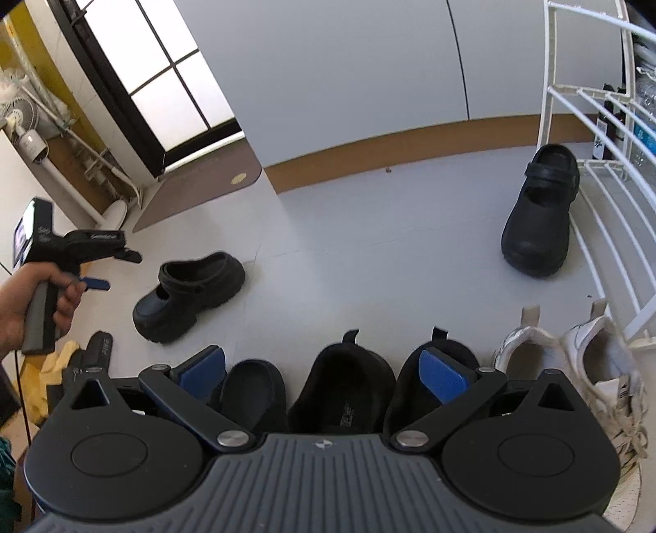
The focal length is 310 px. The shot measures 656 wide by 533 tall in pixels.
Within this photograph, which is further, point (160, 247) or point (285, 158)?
point (160, 247)

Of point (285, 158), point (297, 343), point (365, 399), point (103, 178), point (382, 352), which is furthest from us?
point (103, 178)

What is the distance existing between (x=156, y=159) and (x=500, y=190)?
135.3 centimetres

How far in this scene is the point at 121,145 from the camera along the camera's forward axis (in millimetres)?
1084

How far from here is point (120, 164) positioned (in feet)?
3.79

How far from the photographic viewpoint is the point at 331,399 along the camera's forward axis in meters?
0.33

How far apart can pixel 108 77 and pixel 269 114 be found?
96.6 cm

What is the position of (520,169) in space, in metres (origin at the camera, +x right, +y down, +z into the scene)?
(0.428, -0.237, 0.541)

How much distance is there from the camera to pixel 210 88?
37.80 inches

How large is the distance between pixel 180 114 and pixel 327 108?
0.84 m

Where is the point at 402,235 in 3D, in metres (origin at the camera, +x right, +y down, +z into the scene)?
(0.137, -0.077, 0.536)

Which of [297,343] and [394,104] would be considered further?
[394,104]

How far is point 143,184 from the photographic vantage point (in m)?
1.26

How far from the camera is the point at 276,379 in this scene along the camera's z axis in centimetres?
40.8

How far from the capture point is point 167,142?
113.8cm

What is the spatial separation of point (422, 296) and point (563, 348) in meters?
0.23

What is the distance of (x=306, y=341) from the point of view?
1.517ft
